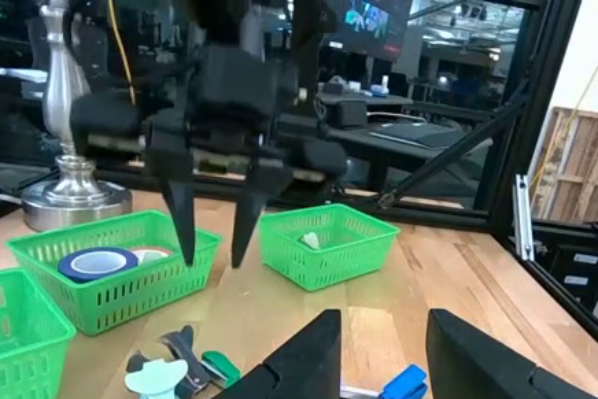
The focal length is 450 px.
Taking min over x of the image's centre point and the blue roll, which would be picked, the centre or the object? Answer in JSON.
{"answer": "the object"}
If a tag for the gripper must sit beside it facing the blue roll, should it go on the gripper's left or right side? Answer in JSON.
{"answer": "left"}
